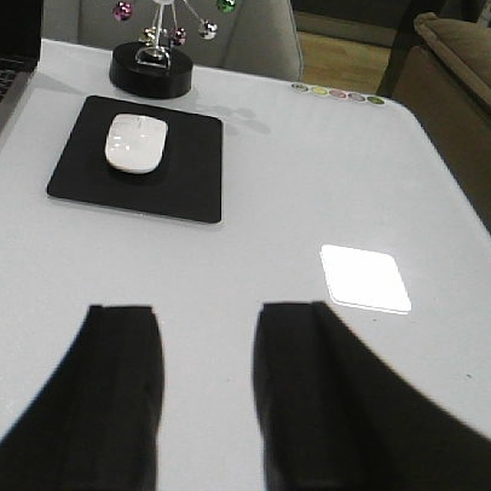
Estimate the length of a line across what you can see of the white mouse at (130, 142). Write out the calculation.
Physical span: about 5.7 cm
Endpoints: (106, 137), (162, 149)
Span in pixels = sqrt((162 - 106)^2 + (149 - 137)^2) = 57 px
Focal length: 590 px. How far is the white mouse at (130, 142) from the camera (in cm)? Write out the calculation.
Distance from the camera = focal length * physical span / span in pixels = 590 * 5.7 / 57 = 59.0 cm
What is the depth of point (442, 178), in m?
0.71
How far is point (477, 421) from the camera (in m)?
0.42
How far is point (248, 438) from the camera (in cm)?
38.1
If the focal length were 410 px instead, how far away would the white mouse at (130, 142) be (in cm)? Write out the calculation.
Distance from the camera = focal length * physical span / span in pixels = 410 * 5.7 / 57 = 41.0 cm
